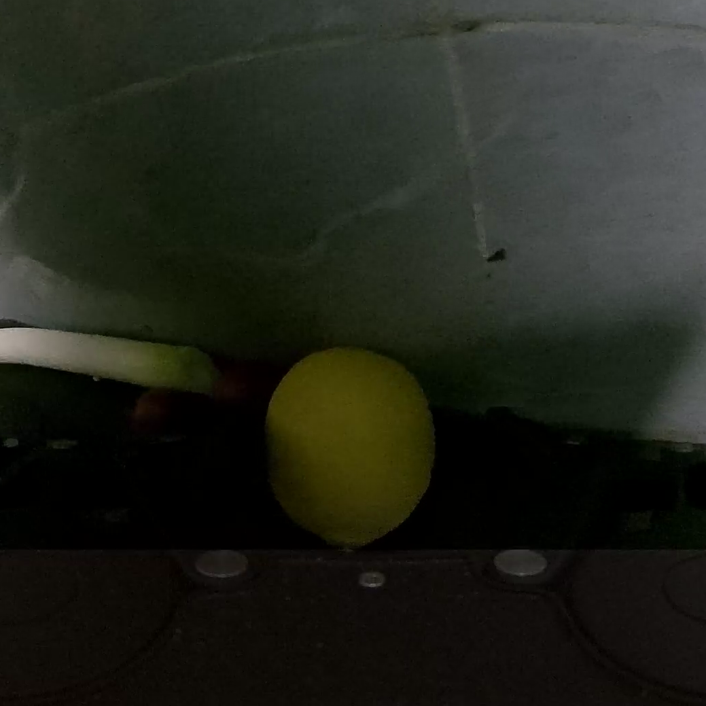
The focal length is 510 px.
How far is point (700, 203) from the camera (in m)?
0.086
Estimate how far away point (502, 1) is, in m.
0.070
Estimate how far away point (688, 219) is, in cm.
9.0
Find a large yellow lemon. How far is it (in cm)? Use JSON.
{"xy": [349, 416], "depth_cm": 13.7}
